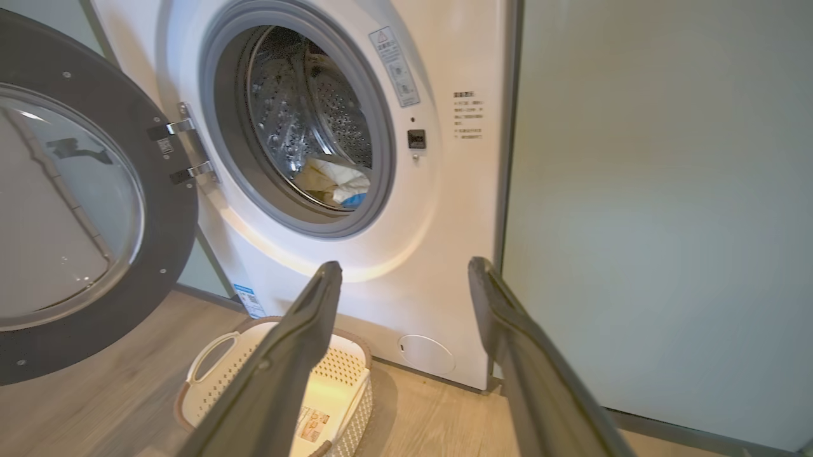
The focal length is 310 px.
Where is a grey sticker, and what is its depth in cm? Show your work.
Position in the image: (394, 66)
Edges: (379, 30), (412, 104)
Size in pixels = √((412 − 379)² + (104 − 30)²) = 81 px
Real size ≈ 7.9 cm
Distance = focal length × real size / size in pixels = 310 × 7.9 / 81 = 30.2 cm
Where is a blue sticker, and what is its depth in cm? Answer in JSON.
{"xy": [248, 301], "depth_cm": 74.0}
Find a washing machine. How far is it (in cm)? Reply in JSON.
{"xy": [445, 209], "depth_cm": 37.5}
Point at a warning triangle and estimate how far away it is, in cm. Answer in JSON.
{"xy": [382, 36], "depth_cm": 30.9}
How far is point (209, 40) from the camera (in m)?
0.390
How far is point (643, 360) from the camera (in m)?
0.389
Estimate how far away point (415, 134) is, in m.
0.354
